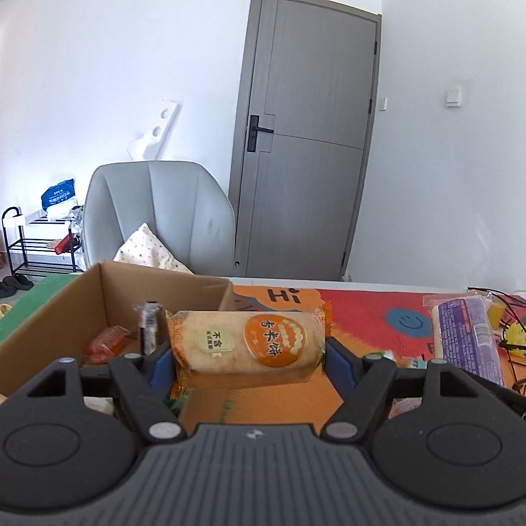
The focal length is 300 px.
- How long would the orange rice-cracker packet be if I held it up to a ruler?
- around 6.5 centimeters
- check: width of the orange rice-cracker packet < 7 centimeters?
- Yep
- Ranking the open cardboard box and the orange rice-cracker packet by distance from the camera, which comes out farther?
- The open cardboard box sits farther back.
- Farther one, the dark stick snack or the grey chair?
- the grey chair
